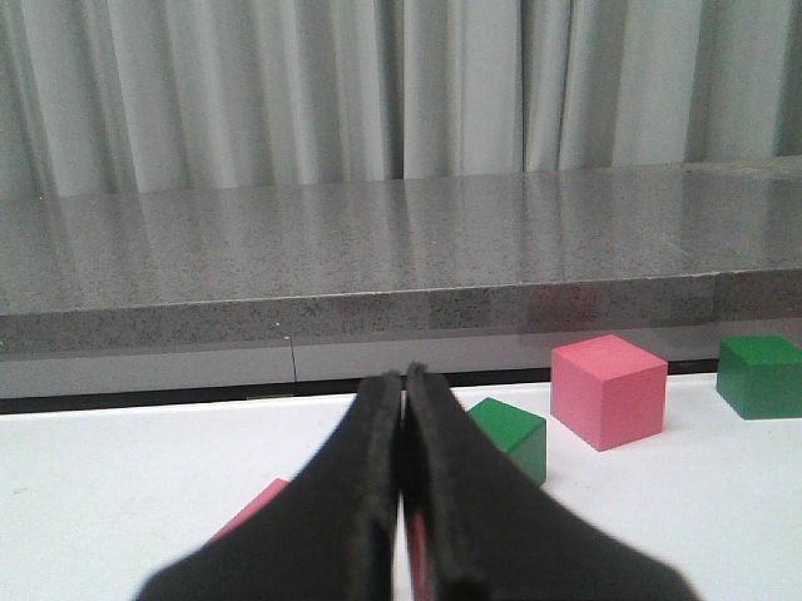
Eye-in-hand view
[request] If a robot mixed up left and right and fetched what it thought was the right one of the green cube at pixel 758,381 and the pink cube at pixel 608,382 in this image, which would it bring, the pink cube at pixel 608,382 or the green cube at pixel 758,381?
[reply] The pink cube.
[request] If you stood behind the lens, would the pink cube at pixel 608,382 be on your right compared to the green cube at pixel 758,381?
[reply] No.
